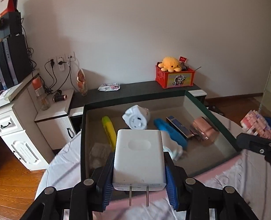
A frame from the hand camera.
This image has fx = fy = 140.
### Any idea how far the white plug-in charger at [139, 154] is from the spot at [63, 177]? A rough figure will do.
Somewhere around 20 cm.

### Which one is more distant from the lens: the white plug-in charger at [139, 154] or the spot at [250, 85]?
The spot at [250, 85] is the more distant one.

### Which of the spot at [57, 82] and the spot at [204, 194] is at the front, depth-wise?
I'd say the spot at [204, 194].

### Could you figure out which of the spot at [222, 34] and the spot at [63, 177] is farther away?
It's the spot at [222, 34].

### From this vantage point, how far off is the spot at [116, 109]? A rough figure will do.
Its depth is about 34 cm.

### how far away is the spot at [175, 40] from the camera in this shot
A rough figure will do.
Roughly 116 cm from the viewpoint.

